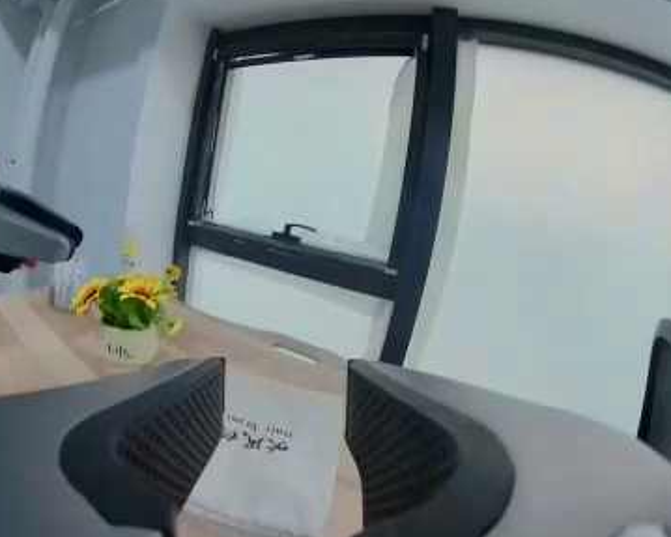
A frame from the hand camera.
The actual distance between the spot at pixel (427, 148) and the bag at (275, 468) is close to 811 mm.
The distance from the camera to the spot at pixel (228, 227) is 1077 mm.
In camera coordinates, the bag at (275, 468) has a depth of 341 mm.
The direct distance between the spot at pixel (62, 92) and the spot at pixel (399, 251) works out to 1707 mm.
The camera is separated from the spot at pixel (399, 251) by 877 mm.
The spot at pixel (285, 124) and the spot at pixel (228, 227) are 470 mm apart.
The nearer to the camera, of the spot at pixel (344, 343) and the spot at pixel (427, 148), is the spot at pixel (427, 148).
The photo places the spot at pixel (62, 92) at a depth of 808 mm.
